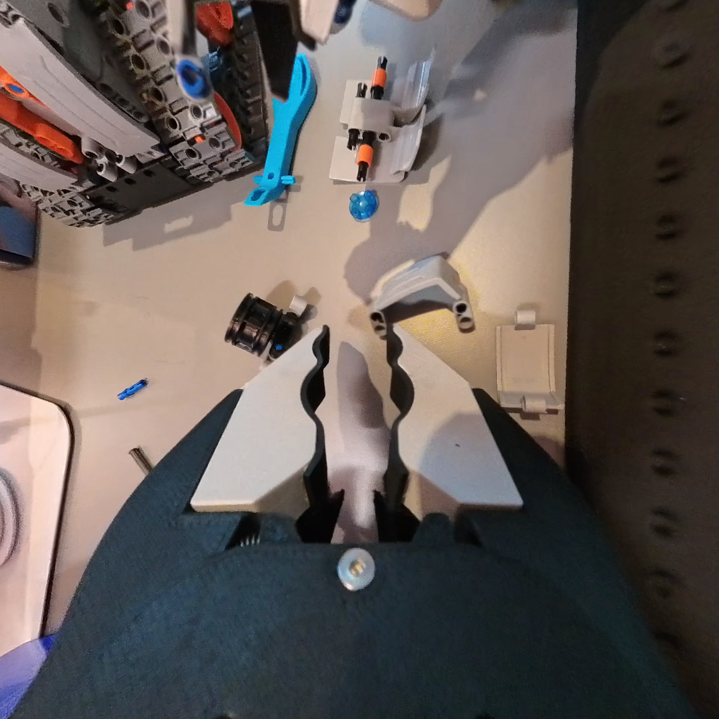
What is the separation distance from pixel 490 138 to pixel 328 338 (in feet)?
0.42

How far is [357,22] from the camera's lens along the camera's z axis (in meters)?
0.17

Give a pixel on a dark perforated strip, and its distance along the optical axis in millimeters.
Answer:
[642,350], 113 millimeters

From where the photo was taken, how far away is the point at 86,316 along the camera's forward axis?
239 millimetres

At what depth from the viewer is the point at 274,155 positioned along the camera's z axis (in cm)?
17.7

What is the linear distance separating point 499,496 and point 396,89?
0.661 feet

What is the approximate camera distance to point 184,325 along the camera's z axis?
0.681 feet

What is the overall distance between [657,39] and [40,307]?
0.42 m

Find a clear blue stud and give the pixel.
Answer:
(363, 206)

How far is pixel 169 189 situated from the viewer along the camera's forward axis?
0.638 feet

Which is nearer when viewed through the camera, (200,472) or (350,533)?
(200,472)

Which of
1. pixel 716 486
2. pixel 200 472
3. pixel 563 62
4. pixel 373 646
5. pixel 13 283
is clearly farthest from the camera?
pixel 13 283

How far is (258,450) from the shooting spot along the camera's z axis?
0.242ft

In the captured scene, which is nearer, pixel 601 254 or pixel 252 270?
pixel 601 254

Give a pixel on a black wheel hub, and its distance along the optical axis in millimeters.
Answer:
(258, 328), 156 millimeters

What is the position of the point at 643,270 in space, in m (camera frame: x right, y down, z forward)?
(0.107, -0.034, 0.114)

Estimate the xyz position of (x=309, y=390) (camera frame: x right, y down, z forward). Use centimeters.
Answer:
(-1.6, 1.0, 9.7)

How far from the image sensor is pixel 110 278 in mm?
232

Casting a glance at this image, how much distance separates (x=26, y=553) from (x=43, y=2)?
35.5cm

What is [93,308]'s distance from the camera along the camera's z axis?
23.7cm

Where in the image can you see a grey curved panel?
[420,291]
